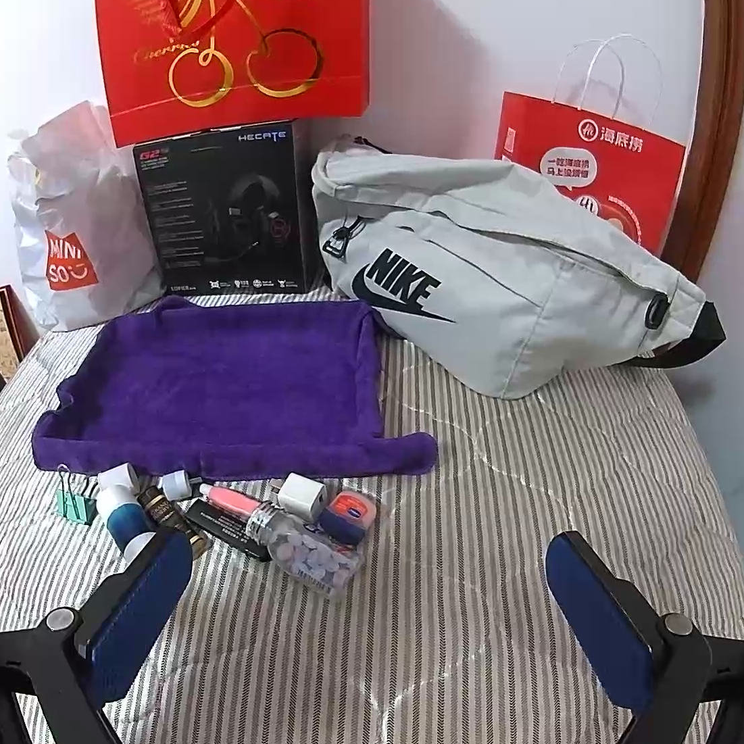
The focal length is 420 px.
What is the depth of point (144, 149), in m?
0.366
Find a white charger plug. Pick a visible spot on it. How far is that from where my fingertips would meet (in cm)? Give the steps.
Where the fingertips would meet: pixel (374, 527), depth ≈ 12.9 cm
White charger plug: pixel (303, 495), depth ≈ 29.7 cm
Ahead = object depth - fingertip depth = 29.7 - 12.9 = 16.8 cm
Right of the fingertips ≈ -5.0 cm
Down from the fingertips ≈ 2.4 cm
Straight-line distance = √(ahead² + right² + down²) = √(16.8² + (-5.0)² + 2.4²) = 17.7 cm
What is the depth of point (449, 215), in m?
0.360
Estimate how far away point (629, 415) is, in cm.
38.2
